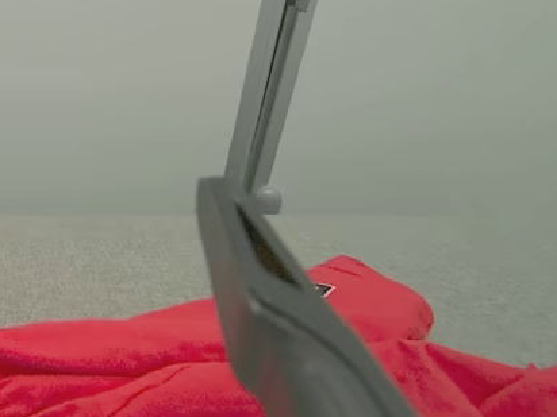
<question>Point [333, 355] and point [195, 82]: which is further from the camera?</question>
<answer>Between point [333, 355] and point [195, 82], the more distant from the lens is point [195, 82].</answer>
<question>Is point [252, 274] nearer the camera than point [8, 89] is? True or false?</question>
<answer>True.</answer>
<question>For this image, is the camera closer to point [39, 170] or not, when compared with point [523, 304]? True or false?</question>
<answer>False.</answer>
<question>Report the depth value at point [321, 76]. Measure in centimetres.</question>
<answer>In this image, the depth of point [321, 76] is roughly 83.2 centimetres.</answer>
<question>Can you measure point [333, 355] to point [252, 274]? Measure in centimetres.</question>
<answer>Taking depth into account, point [333, 355] and point [252, 274] are 1.4 centimetres apart.</answer>
